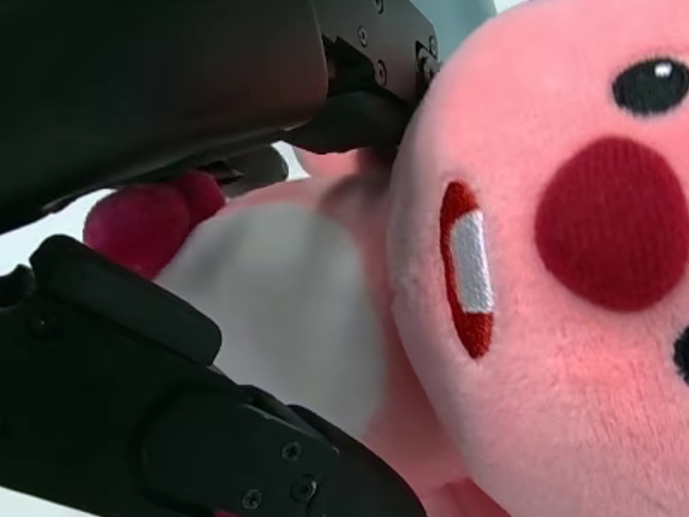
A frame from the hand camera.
Operator: The point at (313, 277) and the point at (337, 450): distance (centimeters)? No need to be exact. Digits only.
Robot: 3
Operator: The point at (67, 401) — depth (centimeters)? No need to be exact. Digits only.
Robot: 8
Operator: the depth at the point at (337, 450) (centimeters)? No need to be exact. Digits only.
Robot: 10
Operator: In this picture, how far from the camera is the point at (103, 146) (centimeters)? No need to be exact. Digits only.
Robot: 7
Operator: What's the 3D distance the point at (212, 378) to the point at (229, 60) (centimeters)? No need to be exact. Digits only.
Robot: 4
Operator: Which sits further from the lens, the point at (229, 60) or the point at (313, 277)?
Robot: point at (313, 277)
Operator: The point at (110, 134) — depth (centimeters)? No need to be exact. Digits only.
Robot: 7
Operator: How far off is the point at (212, 378) from whoever took this picture (centimeters)? No need to be exact. Digits only.
Robot: 9
